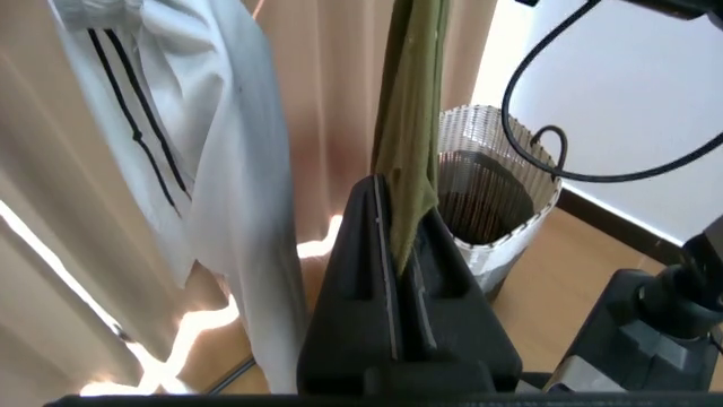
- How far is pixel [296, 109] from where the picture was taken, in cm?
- I'd say 75.1 cm.
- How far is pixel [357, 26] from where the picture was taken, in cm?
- I'd say 74.6 cm.
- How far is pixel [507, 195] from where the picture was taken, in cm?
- I'd say 107.3 cm.
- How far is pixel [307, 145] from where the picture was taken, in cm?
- I'd say 82.5 cm.
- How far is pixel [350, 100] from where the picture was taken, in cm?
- I'd say 83.4 cm.
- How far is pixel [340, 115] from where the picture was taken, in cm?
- I'd say 84.1 cm.
